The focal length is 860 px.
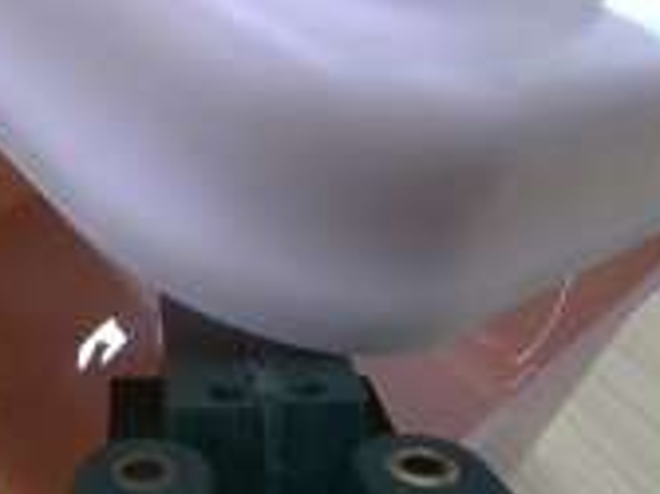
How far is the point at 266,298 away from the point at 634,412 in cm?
25.2

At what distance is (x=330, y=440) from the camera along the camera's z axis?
3.19 inches

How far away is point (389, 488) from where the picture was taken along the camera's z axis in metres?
0.071

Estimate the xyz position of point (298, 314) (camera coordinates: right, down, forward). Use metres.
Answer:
(-0.003, 0.006, 0.083)

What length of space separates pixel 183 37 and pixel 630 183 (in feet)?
0.179

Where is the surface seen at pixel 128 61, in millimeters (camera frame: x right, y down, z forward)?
(-19, -17, 79)

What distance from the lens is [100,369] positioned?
29.6 cm

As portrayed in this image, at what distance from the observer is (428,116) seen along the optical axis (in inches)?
2.92

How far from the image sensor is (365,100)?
0.073 metres

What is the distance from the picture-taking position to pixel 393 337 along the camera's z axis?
0.284 feet

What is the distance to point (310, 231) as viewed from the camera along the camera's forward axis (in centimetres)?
7.8

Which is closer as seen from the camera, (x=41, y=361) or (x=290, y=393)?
(x=290, y=393)

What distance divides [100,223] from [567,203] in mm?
48

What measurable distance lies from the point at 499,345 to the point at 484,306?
22.3 cm

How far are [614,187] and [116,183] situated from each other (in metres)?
0.054

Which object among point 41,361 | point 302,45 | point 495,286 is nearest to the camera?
point 302,45

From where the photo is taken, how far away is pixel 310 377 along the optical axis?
8.5 cm

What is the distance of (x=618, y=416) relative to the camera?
1.001ft

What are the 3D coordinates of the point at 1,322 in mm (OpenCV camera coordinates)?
(-122, 28, 304)

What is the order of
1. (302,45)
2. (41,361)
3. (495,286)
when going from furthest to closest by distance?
(41,361) → (495,286) → (302,45)

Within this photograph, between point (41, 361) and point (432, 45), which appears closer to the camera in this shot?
point (432, 45)

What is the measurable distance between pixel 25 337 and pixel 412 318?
9.74 inches
